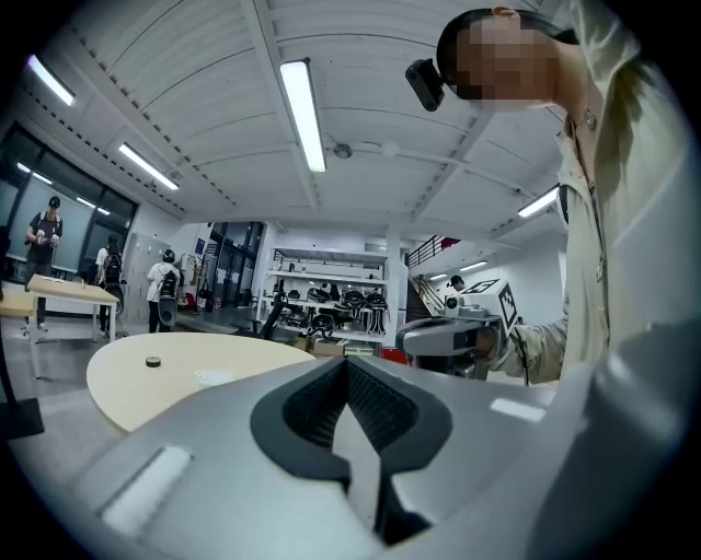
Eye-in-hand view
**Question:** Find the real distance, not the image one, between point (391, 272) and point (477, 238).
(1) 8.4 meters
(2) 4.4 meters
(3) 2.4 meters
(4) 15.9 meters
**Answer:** 3

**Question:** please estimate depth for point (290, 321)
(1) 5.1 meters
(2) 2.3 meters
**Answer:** 2

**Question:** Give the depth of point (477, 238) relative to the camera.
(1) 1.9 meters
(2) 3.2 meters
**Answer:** 2

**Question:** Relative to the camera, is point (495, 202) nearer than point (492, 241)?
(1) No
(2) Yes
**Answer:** 2

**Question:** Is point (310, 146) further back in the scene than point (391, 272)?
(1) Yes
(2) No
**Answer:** 2

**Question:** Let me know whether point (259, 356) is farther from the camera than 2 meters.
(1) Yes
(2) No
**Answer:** 2

